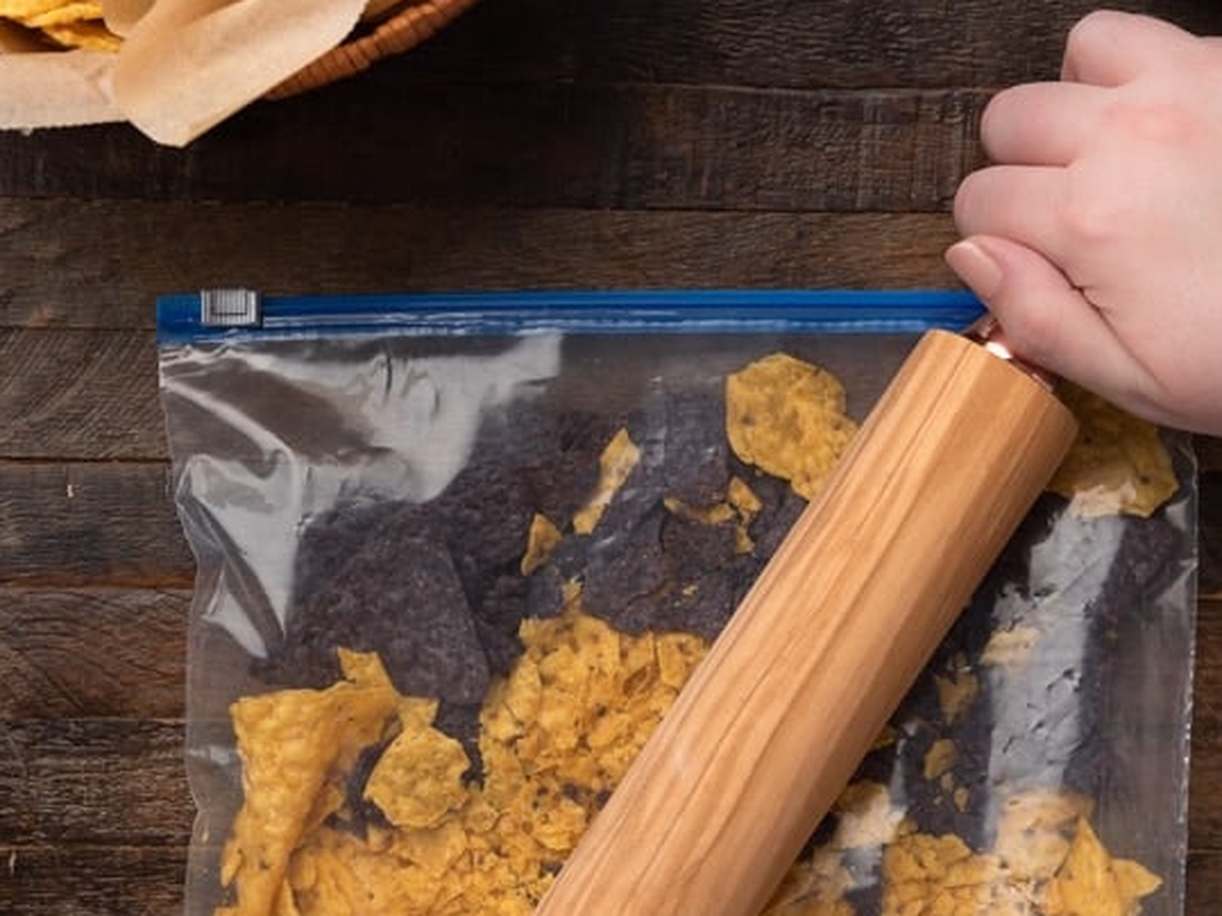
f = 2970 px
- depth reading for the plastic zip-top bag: 764 mm
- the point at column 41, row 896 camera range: 785 mm
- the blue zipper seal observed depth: 774 mm
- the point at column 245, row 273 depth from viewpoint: 777 mm
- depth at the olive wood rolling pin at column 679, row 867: 721 mm
